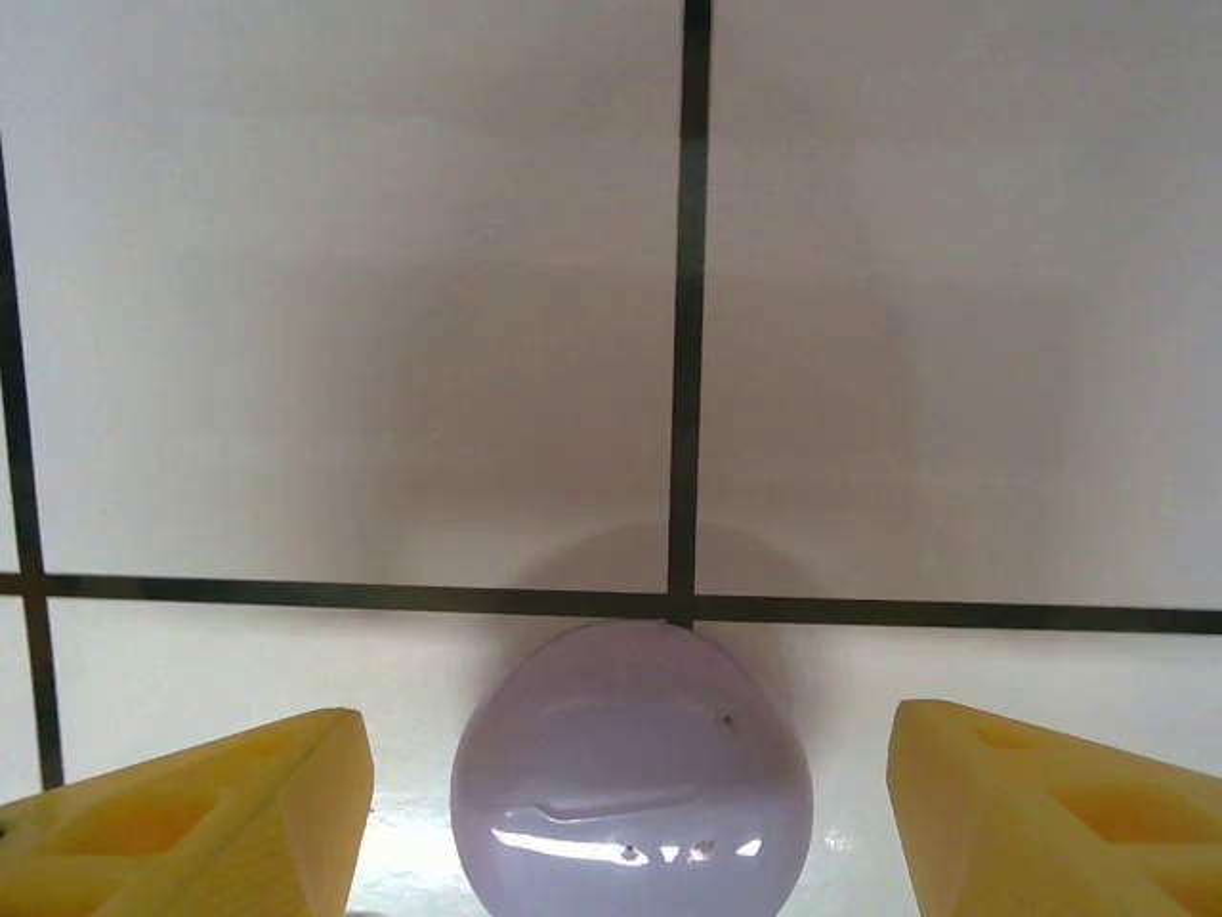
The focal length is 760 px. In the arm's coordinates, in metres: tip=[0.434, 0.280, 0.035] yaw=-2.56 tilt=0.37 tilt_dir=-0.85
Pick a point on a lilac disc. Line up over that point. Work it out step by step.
Lilac disc: at (634, 778)
Going straight down, the gripper lands at: (627, 740)
Offset right in the picture ≈ 0.000 m
Offset up in the picture ≈ -0.005 m
Picture right, in the arm's axes = (cos(yaw), sin(yaw)) = (cos(-2.56), sin(-2.56)) = (-0.836, -0.549)
Picture up, in the arm's axes = (-sin(yaw), cos(yaw)) = (0.549, -0.836)
Move = offset right · picture right + offset up · picture up = 0.000 · (-0.836, -0.549) + (-0.005) · (0.549, -0.836) = (-0.003, 0.004) m
New position = tip + move = (0.434, 0.280) + (-0.003, 0.004) = (0.431, 0.284) m
Length of the move = √((-0.003)² + 0.004²) = 0.005 m
Lined up to begin with (within 0.02 m)? 0.005 < 0.02, so yes
